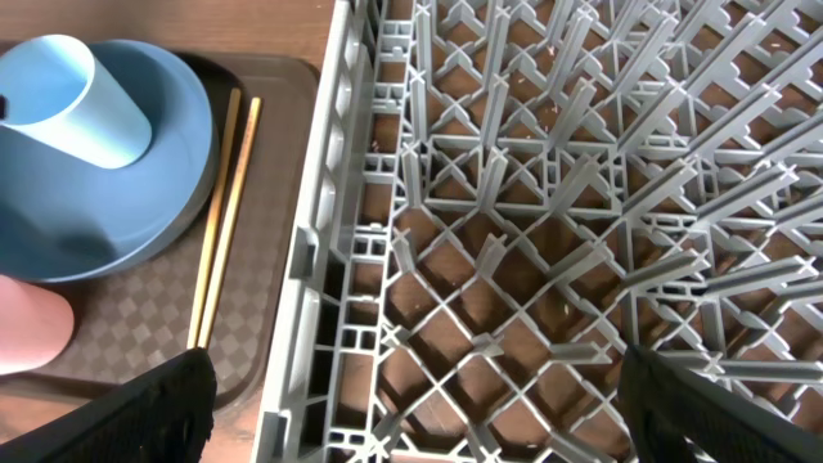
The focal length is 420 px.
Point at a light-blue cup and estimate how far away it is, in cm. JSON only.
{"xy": [70, 108], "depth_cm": 27.1}
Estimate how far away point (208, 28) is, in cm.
39.8
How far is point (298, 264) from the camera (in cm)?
22.7
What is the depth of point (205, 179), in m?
0.307
